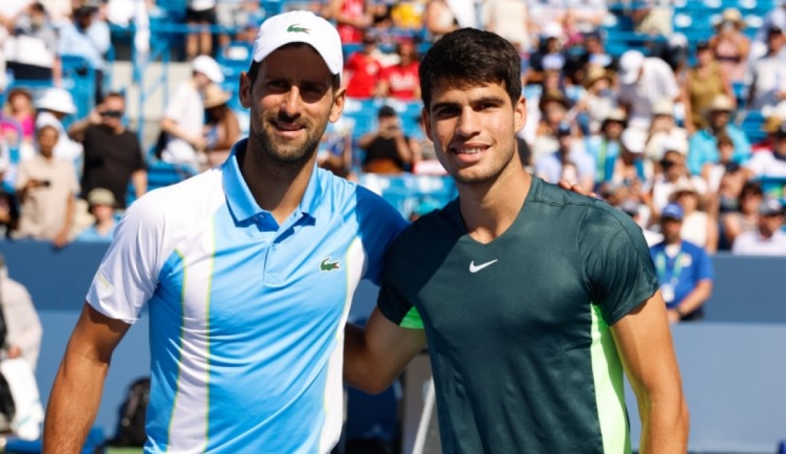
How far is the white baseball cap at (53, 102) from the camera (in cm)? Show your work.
Opposite edges: (35, 103), (76, 110)
True size ≈ 38.4 cm
Apparent size = √((76 − 35)² + (110 − 103)²) = 42 px
Focal length ≈ 1240 px
Depth = focal length × true size ÷ apparent size = 1240 × 38.4 ÷ 42 = 1133.7 cm
